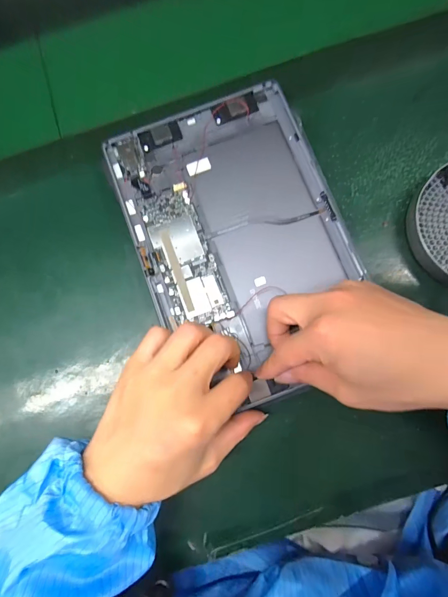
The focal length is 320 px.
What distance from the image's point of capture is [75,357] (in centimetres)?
28.0

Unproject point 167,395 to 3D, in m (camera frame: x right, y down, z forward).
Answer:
(-0.033, 0.056, 0.186)

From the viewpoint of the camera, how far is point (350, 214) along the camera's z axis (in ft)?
0.936

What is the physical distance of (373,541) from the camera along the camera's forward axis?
36.5 centimetres

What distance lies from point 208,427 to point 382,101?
0.319 metres

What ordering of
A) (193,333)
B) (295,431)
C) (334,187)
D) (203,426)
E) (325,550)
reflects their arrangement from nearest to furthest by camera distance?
1. (203,426)
2. (193,333)
3. (295,431)
4. (334,187)
5. (325,550)

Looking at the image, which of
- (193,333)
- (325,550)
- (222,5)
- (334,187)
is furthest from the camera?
(222,5)

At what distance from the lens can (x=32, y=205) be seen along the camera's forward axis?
294 millimetres

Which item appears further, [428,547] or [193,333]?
[428,547]

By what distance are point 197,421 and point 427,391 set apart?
0.124 m

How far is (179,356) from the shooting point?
0.200 m

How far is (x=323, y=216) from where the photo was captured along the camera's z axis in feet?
0.884

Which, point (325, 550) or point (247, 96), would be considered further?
point (325, 550)

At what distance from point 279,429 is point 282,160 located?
0.752 ft

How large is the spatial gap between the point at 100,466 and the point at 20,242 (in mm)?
212

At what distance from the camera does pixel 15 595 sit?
16.8 centimetres

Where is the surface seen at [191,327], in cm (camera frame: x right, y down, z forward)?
(-2.1, 1.9, 20.7)

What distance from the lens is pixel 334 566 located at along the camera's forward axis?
0.902ft

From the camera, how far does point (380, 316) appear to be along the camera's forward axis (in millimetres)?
183

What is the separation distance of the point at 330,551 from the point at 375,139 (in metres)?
0.419

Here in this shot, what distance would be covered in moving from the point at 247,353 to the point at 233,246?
9.1cm

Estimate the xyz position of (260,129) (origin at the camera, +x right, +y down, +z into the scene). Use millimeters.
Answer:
(33, -150, 286)
